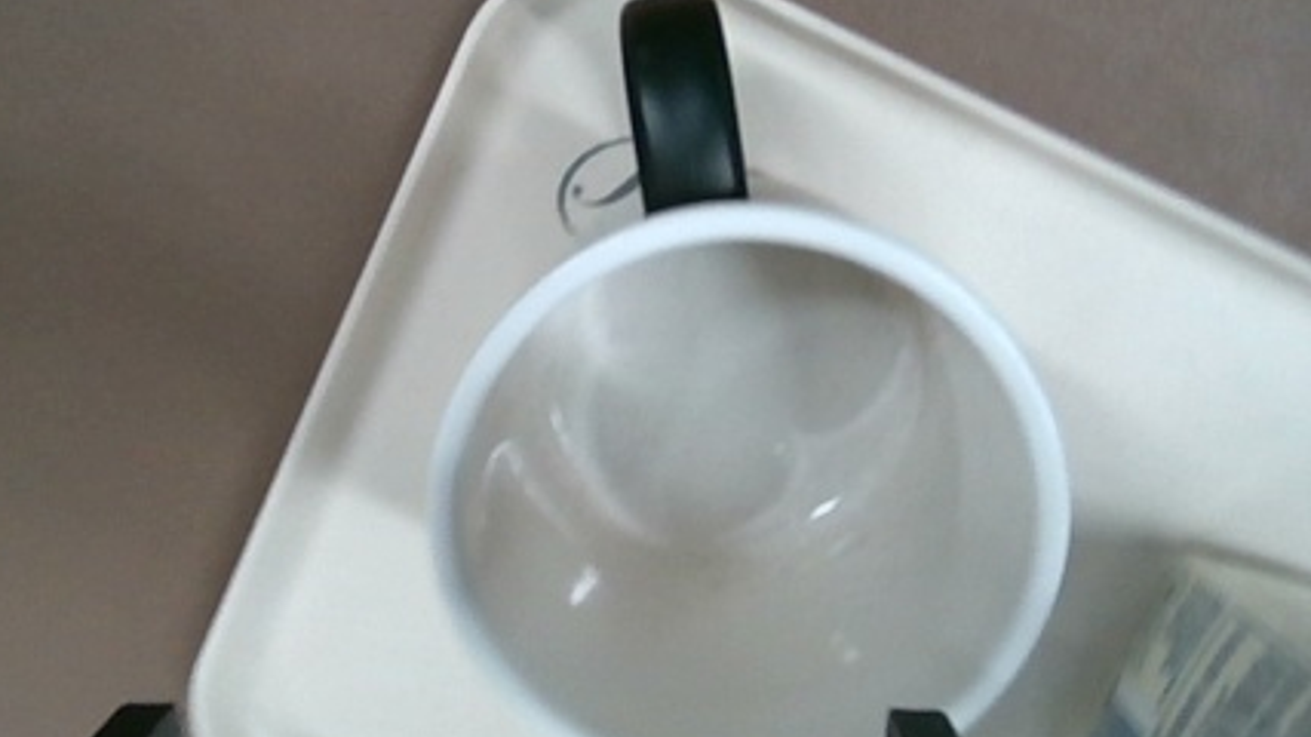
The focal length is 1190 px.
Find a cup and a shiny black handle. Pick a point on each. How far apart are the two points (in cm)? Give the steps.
Cup: pixel (753, 486), depth ≈ 26.1 cm
Shiny black handle: pixel (670, 32), depth ≈ 17.2 cm
Gap in the image plane ≈ 8.1 cm
Depth gap = 26.1 − 17.2 = 8.9 cm
Straight-line distance = √(gap in the image plane² + depth gap²) = √(8.1² + 8.9²) = 12.0 cm
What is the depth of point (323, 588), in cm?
27.1
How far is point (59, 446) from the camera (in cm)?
27.1
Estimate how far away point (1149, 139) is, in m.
0.243
